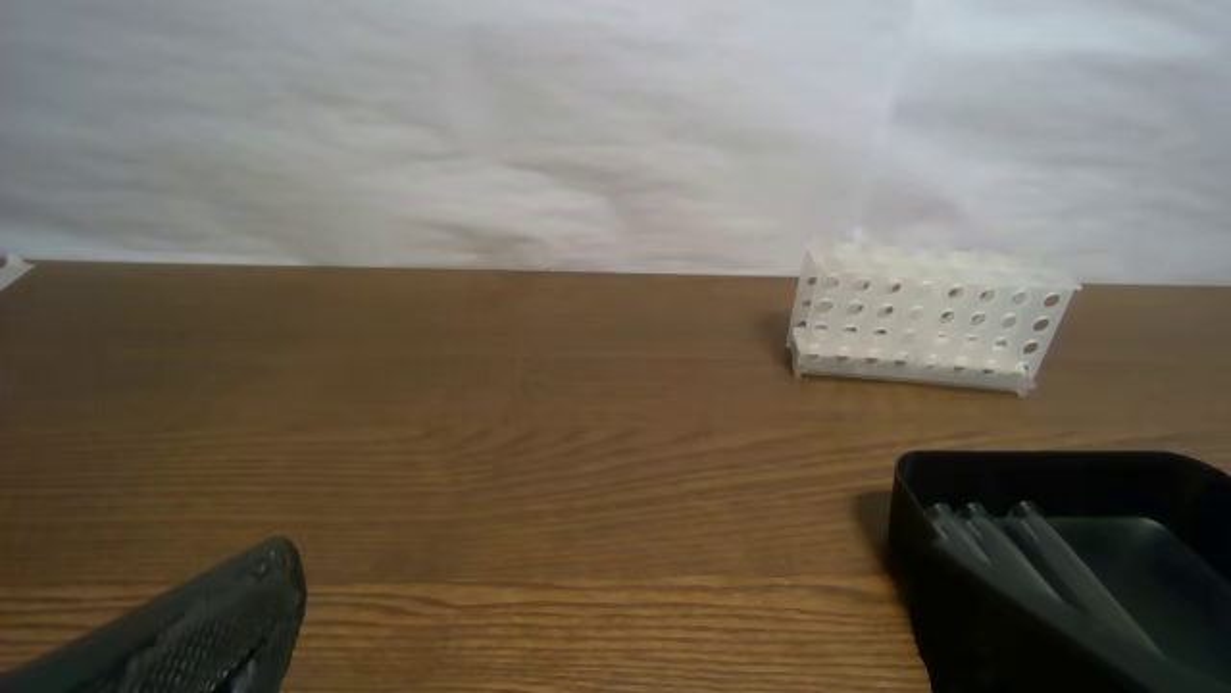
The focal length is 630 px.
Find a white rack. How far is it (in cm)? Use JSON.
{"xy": [943, 318], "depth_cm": 46.2}
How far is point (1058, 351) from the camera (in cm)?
53.3
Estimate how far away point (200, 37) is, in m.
0.525
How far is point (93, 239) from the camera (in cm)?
61.2
